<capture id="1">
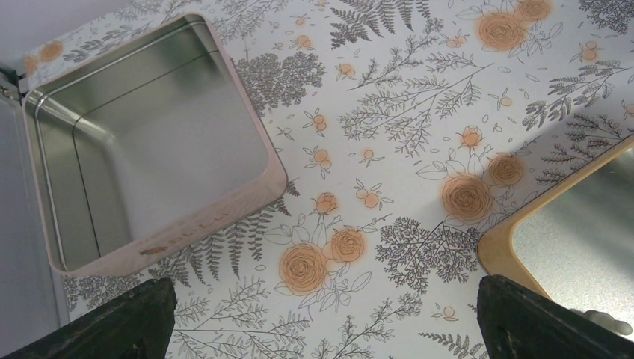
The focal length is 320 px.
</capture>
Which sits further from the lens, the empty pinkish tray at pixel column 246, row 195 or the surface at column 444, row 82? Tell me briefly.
The surface at column 444, row 82 is more distant.
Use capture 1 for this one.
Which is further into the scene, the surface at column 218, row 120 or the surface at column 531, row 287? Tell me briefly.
Probably the surface at column 218, row 120.
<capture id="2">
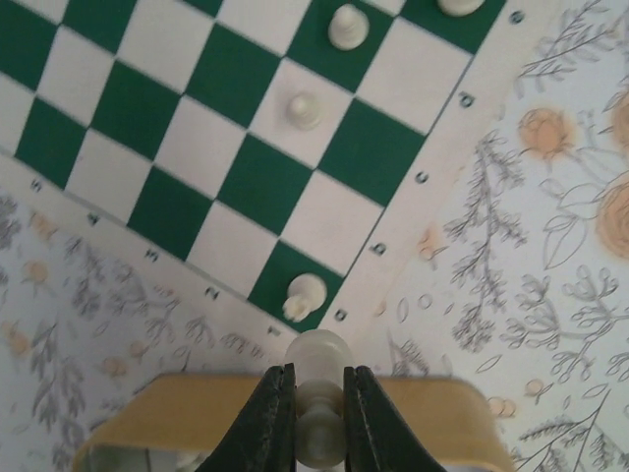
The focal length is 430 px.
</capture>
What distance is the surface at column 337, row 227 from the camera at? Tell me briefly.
Roughly 20.1 cm.
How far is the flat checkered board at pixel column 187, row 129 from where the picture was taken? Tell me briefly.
About 20.6 cm.
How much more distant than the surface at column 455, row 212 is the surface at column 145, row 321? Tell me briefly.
Just about 3.6 cm.
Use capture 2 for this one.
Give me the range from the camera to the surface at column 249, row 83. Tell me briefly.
Depth: 19.7 cm.
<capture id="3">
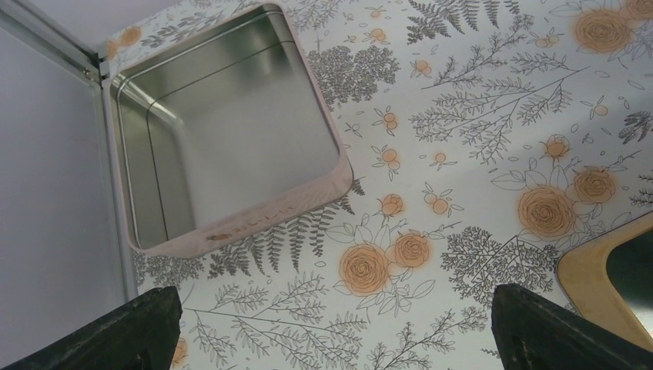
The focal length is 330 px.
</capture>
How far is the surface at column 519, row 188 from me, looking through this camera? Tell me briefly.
26.2 cm, roughly.
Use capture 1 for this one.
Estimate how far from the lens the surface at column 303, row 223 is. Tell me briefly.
About 27.8 cm from the camera.
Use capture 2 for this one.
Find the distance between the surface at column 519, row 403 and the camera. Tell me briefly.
Maybe 20.1 cm.
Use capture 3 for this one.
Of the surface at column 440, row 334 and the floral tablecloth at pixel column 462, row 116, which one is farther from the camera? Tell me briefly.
It's the floral tablecloth at pixel column 462, row 116.
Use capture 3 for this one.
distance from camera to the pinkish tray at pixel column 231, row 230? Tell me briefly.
It's 26.9 cm away.
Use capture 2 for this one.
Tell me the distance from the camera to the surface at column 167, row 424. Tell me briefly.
I'd say 18.4 cm.
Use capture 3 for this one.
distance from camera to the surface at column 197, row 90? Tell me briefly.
35.6 cm from the camera.
